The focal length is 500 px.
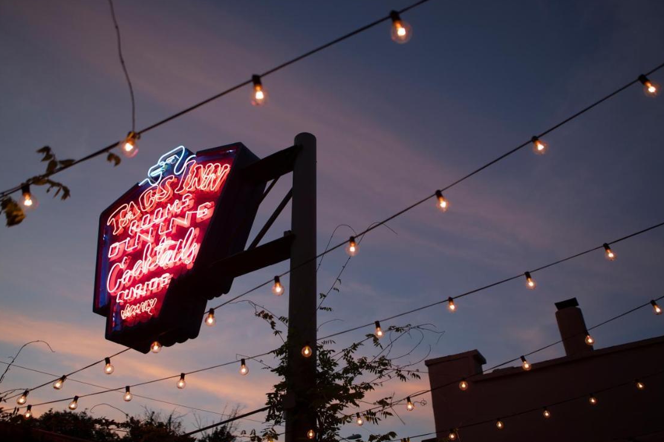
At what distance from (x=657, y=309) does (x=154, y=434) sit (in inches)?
318

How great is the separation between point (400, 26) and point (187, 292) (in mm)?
5686

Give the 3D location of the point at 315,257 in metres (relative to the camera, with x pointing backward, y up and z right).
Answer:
(-6.88, -0.50, -0.22)

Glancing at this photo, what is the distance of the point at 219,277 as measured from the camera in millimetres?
8089

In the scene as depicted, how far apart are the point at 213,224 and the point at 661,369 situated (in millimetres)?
9901

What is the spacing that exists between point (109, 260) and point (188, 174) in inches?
93.6

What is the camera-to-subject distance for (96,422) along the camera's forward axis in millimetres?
7861

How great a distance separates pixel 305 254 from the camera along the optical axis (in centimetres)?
698

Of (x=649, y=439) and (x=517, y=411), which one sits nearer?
(x=649, y=439)

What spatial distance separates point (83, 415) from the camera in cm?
2116

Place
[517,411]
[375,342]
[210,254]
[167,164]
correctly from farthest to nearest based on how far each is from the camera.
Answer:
[517,411] → [167,164] → [210,254] → [375,342]

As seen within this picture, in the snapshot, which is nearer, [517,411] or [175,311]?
[175,311]

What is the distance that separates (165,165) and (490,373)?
362 inches

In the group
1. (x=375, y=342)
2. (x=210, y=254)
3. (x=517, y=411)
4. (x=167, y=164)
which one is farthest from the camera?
(x=517, y=411)

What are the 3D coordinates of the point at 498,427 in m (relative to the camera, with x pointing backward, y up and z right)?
(-11.58, -4.79, 3.84)

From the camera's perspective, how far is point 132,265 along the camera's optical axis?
9211mm

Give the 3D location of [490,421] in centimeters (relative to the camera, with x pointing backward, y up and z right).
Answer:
(-1133, -453, 360)

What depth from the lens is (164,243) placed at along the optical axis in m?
8.71

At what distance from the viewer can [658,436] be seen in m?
9.23

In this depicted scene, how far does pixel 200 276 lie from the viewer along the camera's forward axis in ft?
26.1

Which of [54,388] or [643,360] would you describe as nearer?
[54,388]

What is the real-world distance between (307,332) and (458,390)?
302 inches

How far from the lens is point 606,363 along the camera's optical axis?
37.2 ft
